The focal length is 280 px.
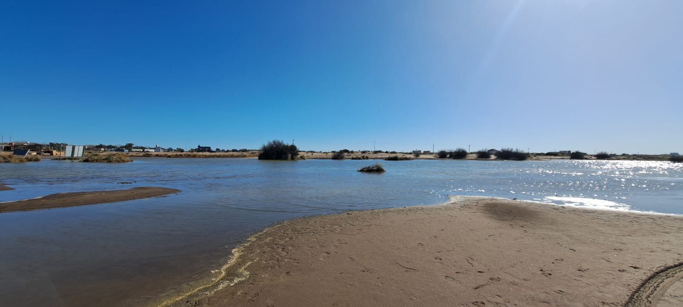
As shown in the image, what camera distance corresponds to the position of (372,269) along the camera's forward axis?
4.21m

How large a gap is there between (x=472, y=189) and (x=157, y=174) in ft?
76.2

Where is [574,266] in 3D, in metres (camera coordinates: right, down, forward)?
(3.58, 1.74, 4.29)

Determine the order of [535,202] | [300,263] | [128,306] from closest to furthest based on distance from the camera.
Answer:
1. [128,306]
2. [300,263]
3. [535,202]

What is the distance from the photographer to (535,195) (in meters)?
13.0

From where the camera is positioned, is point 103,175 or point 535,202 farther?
point 103,175

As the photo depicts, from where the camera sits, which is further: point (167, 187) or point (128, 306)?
point (167, 187)

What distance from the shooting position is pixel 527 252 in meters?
4.98

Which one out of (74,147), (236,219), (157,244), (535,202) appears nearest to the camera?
(157,244)

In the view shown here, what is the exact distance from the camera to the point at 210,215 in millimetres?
8203

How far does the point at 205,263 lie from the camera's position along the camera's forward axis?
4.55 m

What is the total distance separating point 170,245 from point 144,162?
5067 cm

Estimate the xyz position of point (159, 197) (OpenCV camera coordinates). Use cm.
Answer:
(-733, 178, 1127)

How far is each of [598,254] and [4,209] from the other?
14781 millimetres

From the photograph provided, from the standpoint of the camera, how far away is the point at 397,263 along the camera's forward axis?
176 inches

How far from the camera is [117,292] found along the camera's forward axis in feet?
11.5

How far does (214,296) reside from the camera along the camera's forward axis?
337 cm

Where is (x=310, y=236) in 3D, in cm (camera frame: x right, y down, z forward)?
(-67, 180, 601)

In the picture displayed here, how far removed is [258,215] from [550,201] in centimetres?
1147

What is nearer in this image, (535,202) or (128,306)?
(128,306)

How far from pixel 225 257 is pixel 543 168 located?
46894 millimetres

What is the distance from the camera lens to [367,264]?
174 inches

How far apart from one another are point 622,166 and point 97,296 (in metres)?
66.7
